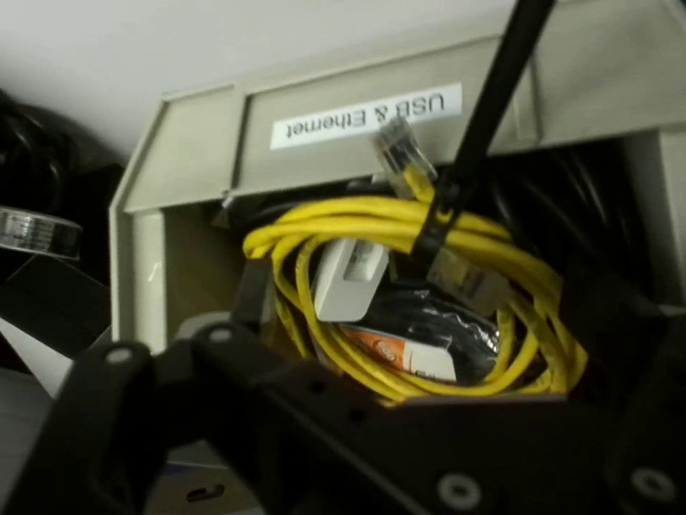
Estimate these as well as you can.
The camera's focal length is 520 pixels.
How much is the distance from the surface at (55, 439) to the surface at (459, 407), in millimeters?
roughly 68 mm
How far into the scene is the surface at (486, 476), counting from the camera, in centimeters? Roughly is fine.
roughly 8 cm
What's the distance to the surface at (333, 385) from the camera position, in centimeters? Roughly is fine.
roughly 9 cm
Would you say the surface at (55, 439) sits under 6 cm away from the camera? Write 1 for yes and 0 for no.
0
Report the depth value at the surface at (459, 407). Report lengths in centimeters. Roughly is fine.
roughly 9 cm
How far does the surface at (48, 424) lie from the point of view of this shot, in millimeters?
roughly 86 mm
